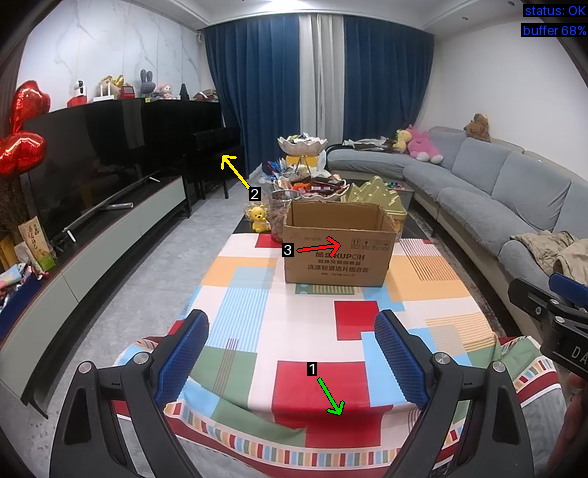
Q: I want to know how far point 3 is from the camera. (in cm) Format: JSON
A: {"estimate_cm": 44.5}
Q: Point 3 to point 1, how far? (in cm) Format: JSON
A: {"estimate_cm": 31.2}
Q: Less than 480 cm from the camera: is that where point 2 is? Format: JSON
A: {"estimate": true}
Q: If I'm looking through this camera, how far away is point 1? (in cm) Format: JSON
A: {"estimate_cm": 27.4}
